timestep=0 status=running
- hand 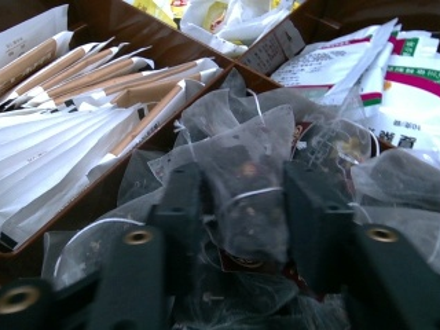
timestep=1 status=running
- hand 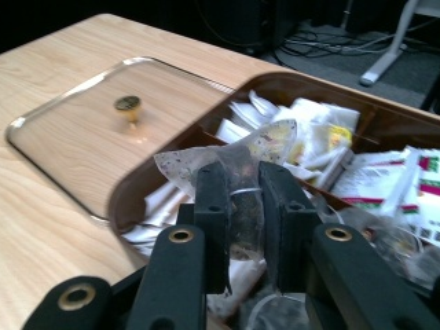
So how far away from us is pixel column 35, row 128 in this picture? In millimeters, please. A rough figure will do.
386

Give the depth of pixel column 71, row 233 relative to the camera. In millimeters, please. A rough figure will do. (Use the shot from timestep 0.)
100

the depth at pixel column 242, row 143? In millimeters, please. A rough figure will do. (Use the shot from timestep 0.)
94

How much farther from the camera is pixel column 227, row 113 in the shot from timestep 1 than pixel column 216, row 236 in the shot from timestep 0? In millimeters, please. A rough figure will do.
221

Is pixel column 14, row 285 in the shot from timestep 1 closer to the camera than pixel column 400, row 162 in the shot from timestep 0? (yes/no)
no

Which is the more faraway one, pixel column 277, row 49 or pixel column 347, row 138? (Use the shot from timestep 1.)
pixel column 277, row 49

